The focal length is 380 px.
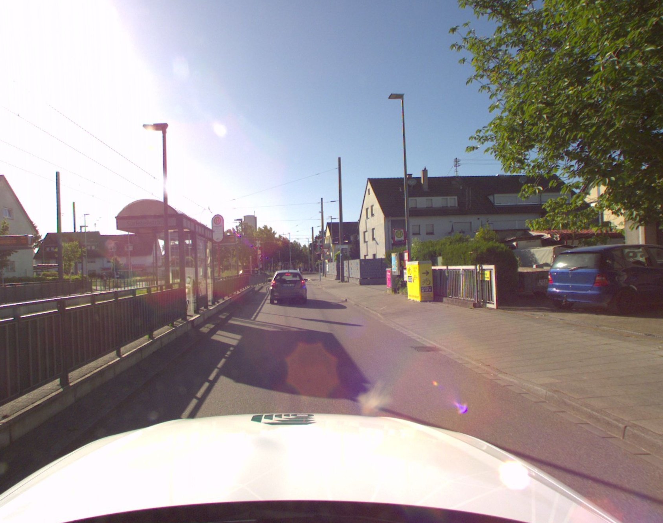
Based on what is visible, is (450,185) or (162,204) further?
(450,185)

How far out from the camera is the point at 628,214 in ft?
23.8

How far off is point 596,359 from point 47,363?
23.4ft

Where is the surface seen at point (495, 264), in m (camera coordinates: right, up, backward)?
(4.43, -0.10, -11.43)

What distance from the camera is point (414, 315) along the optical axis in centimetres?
1185

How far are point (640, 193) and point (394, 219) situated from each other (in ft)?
116

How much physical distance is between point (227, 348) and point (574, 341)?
20.1ft

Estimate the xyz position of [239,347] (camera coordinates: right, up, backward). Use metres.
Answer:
(-1.84, -1.68, -7.33)

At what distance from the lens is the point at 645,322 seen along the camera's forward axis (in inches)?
332

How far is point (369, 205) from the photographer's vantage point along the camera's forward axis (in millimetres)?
47010

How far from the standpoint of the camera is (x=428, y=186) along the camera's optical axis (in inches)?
1812

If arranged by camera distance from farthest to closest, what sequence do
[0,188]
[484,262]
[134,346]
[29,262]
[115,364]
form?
[29,262] → [0,188] → [484,262] → [134,346] → [115,364]

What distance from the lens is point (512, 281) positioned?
12459 millimetres

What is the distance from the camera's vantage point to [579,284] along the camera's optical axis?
997 cm

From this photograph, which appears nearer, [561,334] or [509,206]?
[561,334]

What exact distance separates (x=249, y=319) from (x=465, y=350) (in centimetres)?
682

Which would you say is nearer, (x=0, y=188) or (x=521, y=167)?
(x=521, y=167)

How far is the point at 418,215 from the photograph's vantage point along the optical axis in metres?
42.1

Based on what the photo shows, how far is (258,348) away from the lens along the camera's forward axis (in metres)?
7.22

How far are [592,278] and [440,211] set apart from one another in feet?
112

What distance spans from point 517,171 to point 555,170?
2.03 feet

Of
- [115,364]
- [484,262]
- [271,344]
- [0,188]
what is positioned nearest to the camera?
[115,364]

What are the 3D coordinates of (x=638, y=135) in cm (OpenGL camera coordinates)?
(386, 159, -558)
